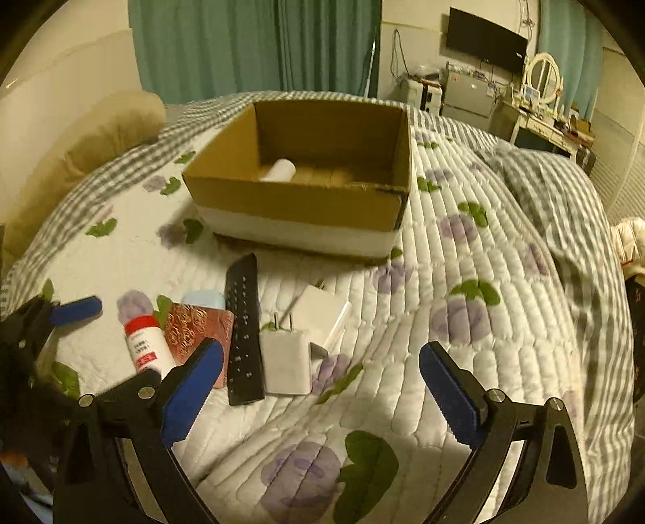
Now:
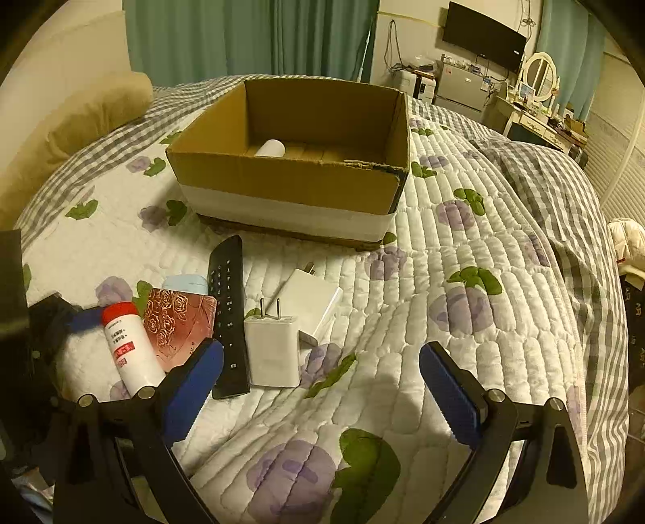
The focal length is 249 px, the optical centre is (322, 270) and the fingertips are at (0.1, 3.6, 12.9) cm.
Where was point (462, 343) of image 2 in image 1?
[460, 352]
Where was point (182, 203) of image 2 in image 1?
[199, 222]
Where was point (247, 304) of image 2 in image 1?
[262, 318]
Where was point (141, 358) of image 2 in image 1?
[162, 367]
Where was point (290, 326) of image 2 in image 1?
[302, 338]
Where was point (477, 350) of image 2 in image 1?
[474, 358]
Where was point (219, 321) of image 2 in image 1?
[236, 334]
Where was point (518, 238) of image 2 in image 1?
[518, 248]
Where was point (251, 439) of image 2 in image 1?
[265, 442]
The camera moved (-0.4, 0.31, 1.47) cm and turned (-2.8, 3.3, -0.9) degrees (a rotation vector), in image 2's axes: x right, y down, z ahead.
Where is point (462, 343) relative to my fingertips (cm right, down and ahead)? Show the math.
Match in image 1: (460, 352)
Lens distortion: significant, but it mostly cancels in the depth
Without the rotation = (460, 352) rotated by (2.8, -3.3, 0.9) degrees = (439, 338)
Parallax in x = 439 - 462 = -23 px
Pixels from centre = 439 - 322 = 117 px
Depth = (focal length · move right - pixels from centre · move ahead) / parallax = (249 · (-0.4) - 117 · 1.47) / (-23) = (-99.6 - 171.99) / (-23) = -271.59 / (-23) = 11.8 cm
Right of the camera ≈ 7.8 cm
Down from the camera ≈ 4.1 cm
Offset = (right, down, depth) - fingertips = (7.8, 4.1, 11.8) - (0.1, 3.6, 12.9) = (7.7, 0.5, -1.1) cm
Between the fingers? no
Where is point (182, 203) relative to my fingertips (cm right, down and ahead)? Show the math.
Match in image 1: (199, 222)
Lens distortion: too large to triangulate
Depth by eye ≈ 27.3 cm
Right of the camera ≈ -17.8 cm
Down from the camera ≈ -8.5 cm
Offset = (right, down, depth) - fingertips = (-17.8, -8.5, 27.3) - (0.1, 3.6, 12.9) = (-17.9, -12.1, 14.4) cm
Between the fingers? no
